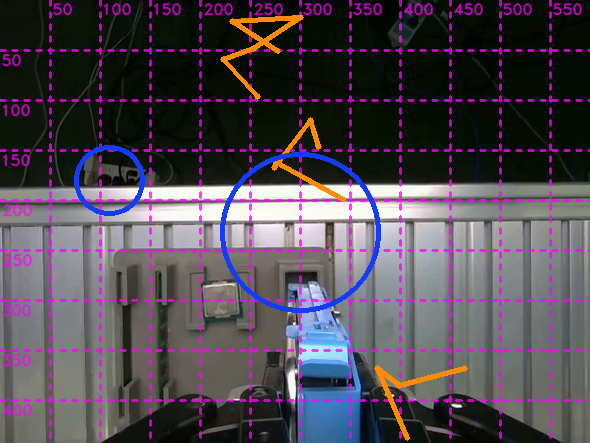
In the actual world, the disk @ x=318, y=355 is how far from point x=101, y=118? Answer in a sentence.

The distance is about 130.3 cm.

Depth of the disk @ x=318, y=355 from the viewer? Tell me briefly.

Roughly 12.4 cm from the viewpoint.

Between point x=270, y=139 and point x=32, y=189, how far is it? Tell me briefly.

Just about 89.4 cm.

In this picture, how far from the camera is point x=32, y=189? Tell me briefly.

Estimated at 35.5 cm.

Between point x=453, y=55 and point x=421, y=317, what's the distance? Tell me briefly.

Approximately 114.1 cm.

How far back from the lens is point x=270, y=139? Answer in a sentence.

It's about 119.5 cm away.

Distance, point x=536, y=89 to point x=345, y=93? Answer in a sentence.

I'd say 64.8 cm.

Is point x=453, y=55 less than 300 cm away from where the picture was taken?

Yes.

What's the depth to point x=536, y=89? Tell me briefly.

121.6 cm, roughly.

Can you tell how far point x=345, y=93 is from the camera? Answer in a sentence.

The depth is 120.0 cm.

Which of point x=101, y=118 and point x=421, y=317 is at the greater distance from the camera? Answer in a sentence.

Point x=101, y=118, it's more distant.

